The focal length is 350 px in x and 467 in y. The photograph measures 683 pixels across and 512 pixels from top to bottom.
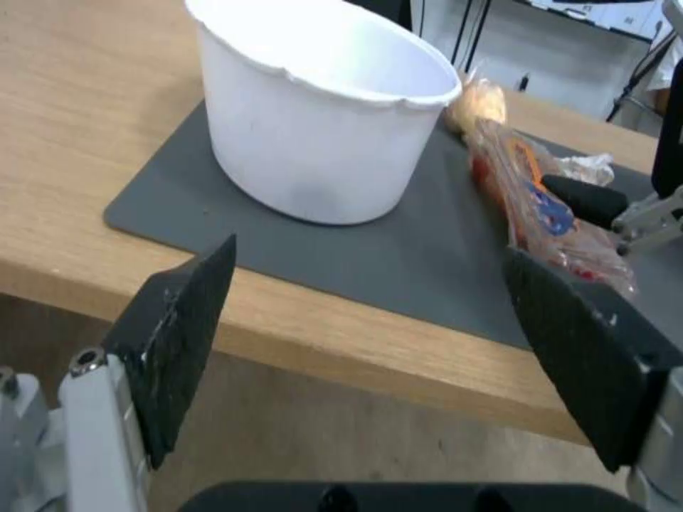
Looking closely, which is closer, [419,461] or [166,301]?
[166,301]

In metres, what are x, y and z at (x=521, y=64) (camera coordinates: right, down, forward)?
(1.421, -1.119, 2.672)

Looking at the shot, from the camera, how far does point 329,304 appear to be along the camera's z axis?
0.772ft

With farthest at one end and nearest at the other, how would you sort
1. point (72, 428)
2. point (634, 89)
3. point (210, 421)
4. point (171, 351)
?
point (634, 89), point (210, 421), point (171, 351), point (72, 428)

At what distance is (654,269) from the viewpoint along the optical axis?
14.65 inches

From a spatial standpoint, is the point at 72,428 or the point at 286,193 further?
the point at 286,193

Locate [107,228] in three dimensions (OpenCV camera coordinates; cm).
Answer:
(-15.8, -1.3, 23.1)

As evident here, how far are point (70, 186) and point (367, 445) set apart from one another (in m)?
0.97

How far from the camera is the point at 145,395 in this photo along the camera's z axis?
7.5 cm

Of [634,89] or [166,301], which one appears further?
[634,89]

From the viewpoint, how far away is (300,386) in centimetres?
111.1

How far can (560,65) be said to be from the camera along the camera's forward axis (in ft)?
8.70

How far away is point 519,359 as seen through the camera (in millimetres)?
243

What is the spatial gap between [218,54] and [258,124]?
0.04m

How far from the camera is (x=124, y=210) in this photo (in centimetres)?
24.2

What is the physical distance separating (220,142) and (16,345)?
3.514 ft

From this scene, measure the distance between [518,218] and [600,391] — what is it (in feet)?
0.80

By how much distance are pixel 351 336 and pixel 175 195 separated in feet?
0.52

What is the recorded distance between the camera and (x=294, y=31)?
381 millimetres

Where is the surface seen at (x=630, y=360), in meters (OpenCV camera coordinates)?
(0.064, 0.017, 0.074)

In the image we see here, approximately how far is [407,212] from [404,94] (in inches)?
3.71

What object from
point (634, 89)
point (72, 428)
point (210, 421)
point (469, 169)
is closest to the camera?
point (72, 428)

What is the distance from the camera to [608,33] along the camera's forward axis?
8.251 ft
